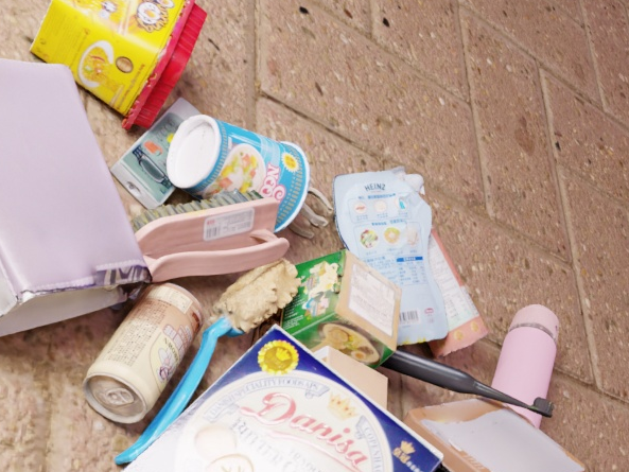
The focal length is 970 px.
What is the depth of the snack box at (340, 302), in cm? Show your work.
Edges: (282, 311), (398, 343)
True size across the line of sight ≈ 11.6 cm
Apparent size = sqrt((398 - 282)^2 + (343 - 311)^2) = 120 px
Depth = focal length * true size / apparent size = 970 * 11.6 / 120 = 93.8 cm
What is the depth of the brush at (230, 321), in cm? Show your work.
Edges: (296, 271), (114, 460)
True size across the line of sight ≈ 22.7 cm
Apparent size = sqrt((296 - 114)^2 + (460 - 271)^2) = 262 px
Depth = focal length * true size / apparent size = 970 * 22.7 / 262 = 84.0 cm
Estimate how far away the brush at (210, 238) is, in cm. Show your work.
Edges: (134, 236), (278, 206)
True size across the line of sight ≈ 12.8 cm
Apparent size = sqrt((278 - 134)^2 + (236 - 206)^2) = 147 px
Depth = focal length * true size / apparent size = 970 * 12.8 / 147 = 84.5 cm
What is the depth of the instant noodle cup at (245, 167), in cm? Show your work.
Edges: (172, 137), (305, 197)
True size across the line of sight ≈ 13.8 cm
Apparent size = sqrt((305 - 172)^2 + (197 - 137)^2) = 146 px
Depth = focal length * true size / apparent size = 970 * 13.8 / 146 = 91.7 cm
